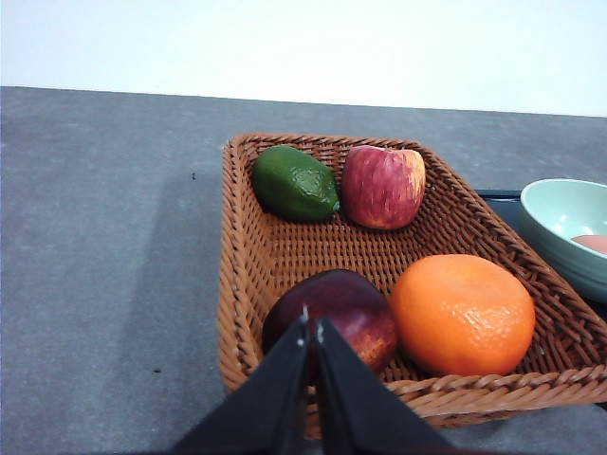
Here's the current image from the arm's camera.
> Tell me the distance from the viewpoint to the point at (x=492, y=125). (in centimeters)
Close to 71.9 cm.
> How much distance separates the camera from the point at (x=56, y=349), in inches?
It's roughly 10.0 in from the lens.
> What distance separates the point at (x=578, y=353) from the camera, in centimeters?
I'd estimate 22.1 cm.
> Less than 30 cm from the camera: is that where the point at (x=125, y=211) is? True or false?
False
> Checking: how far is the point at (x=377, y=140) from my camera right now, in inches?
The camera is 16.6 in from the point at (x=377, y=140).
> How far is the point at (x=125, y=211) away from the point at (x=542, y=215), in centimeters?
Straight line: 36.9 cm.
